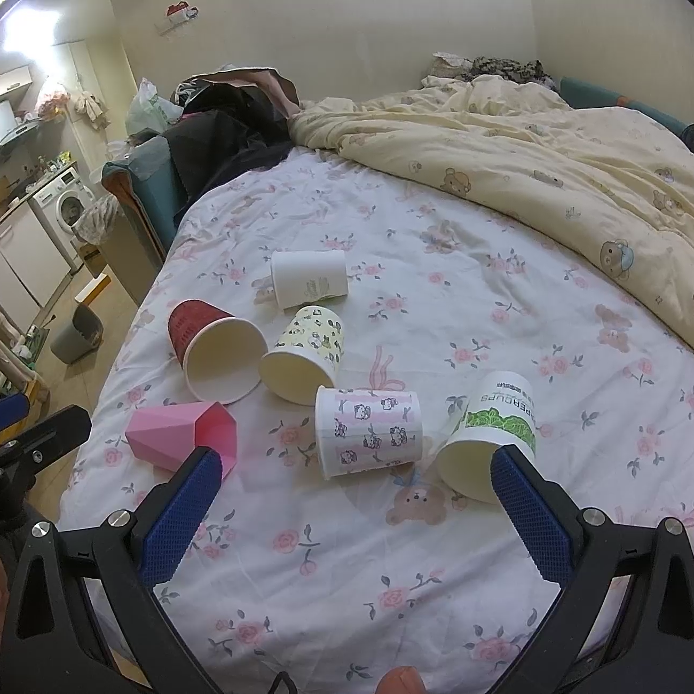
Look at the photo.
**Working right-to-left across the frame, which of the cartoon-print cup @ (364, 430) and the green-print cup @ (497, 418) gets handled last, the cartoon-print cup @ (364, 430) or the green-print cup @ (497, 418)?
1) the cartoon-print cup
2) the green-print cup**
1) the cartoon-print cup

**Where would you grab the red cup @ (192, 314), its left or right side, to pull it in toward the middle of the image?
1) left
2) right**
2) right

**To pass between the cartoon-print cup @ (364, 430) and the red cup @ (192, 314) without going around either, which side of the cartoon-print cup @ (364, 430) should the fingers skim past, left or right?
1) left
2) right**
1) left

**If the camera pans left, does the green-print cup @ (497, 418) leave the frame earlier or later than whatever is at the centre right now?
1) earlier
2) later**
1) earlier

